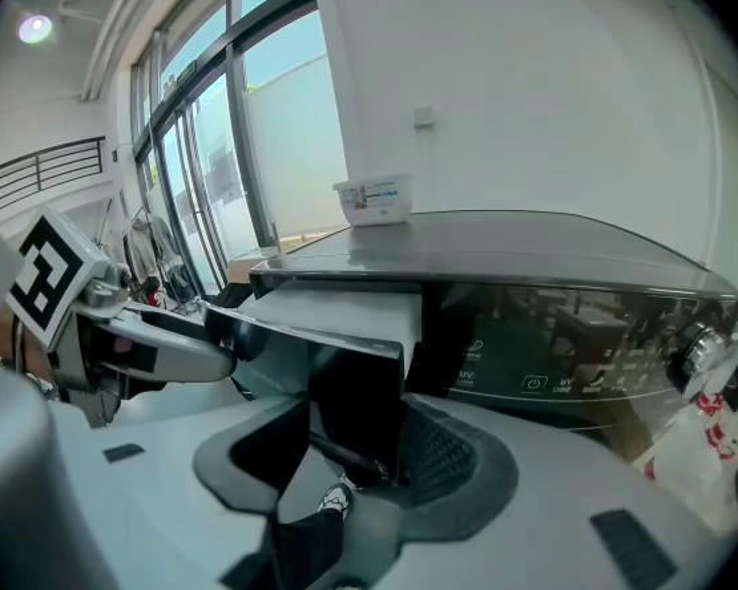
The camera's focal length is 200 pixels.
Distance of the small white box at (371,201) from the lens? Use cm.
36.5 centimetres
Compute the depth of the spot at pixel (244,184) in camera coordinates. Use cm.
131.7 centimetres
